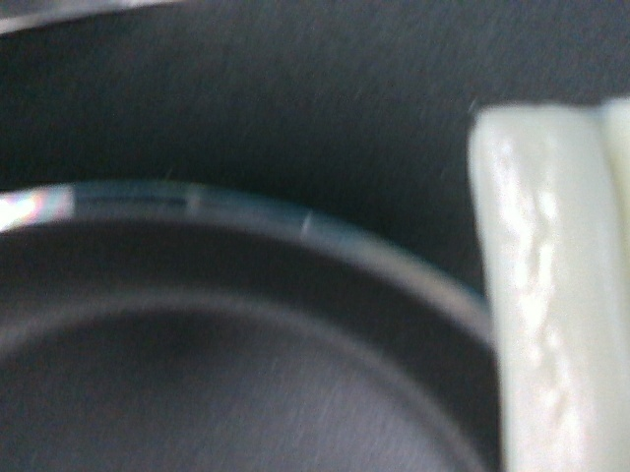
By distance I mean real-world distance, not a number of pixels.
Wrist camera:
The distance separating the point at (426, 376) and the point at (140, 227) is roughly 7.8 cm.
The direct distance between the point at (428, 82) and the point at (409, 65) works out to 0.7 cm.
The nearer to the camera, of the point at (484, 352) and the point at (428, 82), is the point at (484, 352).
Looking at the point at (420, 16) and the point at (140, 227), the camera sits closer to the point at (140, 227).
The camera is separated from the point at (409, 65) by 16.3 cm.
